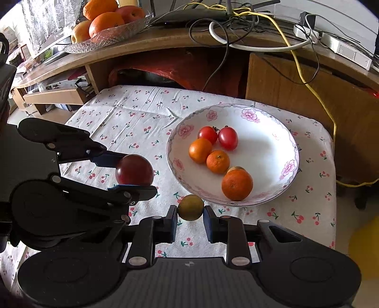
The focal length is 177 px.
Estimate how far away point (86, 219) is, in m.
0.10
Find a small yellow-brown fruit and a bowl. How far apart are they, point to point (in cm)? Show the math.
Small yellow-brown fruit: at (191, 207), depth ≈ 13.9 cm
Bowl: at (273, 120), depth ≈ 24.8 cm
Difference across the image ≈ 16.8 cm
Depth difference = 24.8 - 13.9 = 10.9 cm
Straight-line distance = √(difference across the image² + depth difference²) = √(16.8² + 10.9²) = 20.0 cm
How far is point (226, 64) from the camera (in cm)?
42.8
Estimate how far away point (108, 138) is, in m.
0.31
